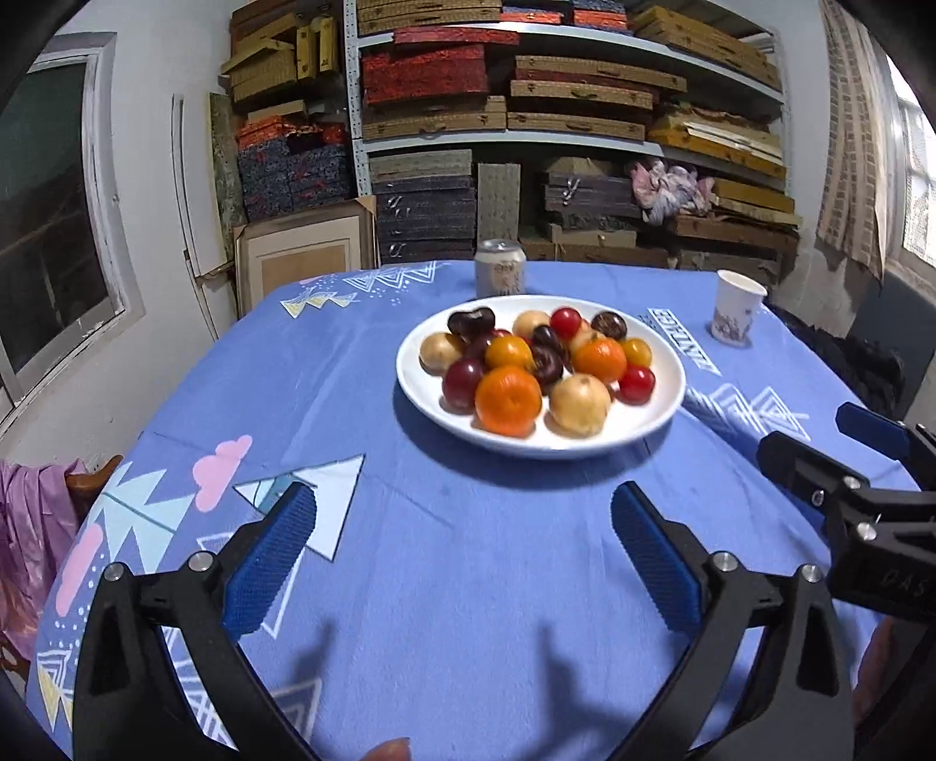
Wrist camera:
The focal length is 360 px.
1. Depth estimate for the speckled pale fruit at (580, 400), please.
24.1 cm.
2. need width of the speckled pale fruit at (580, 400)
4.4 cm.
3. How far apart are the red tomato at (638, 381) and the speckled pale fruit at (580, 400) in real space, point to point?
7.0 cm.
